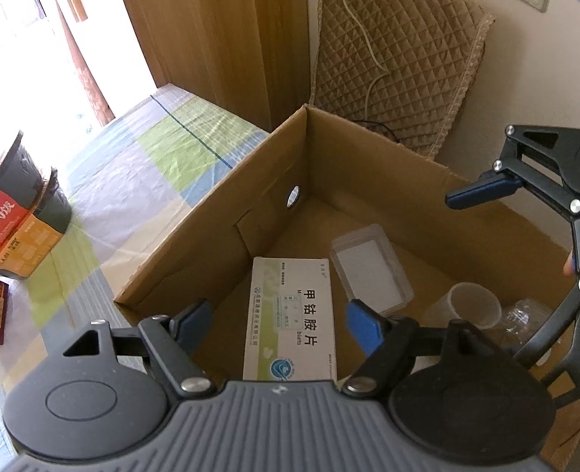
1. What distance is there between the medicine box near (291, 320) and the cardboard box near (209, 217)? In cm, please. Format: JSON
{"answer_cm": 10.5}
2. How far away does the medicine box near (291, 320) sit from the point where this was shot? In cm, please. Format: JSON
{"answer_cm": 22.4}
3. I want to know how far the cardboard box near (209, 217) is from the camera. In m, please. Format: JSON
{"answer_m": 0.190}
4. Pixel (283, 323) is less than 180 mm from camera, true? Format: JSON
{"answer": false}
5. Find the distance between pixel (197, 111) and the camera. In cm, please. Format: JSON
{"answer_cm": 43.2}
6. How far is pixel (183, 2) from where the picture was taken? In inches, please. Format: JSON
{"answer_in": 15.3}
